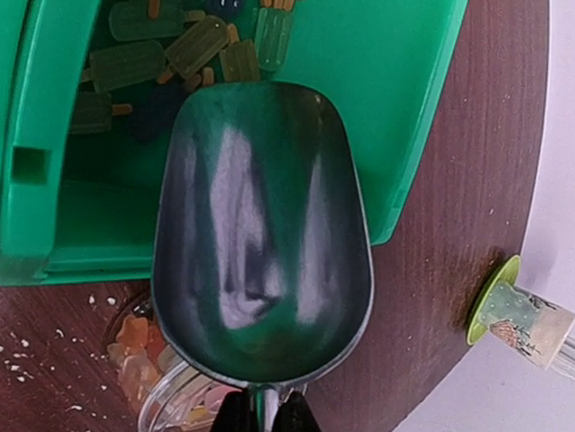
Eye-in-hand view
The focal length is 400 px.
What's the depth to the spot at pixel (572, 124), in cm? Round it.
44
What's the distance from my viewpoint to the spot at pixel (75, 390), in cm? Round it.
18
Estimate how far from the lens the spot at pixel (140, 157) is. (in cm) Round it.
15
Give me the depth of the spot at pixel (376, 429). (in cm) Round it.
50
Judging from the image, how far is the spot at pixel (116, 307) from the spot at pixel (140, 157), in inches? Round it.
3
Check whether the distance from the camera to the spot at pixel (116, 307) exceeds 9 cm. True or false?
true
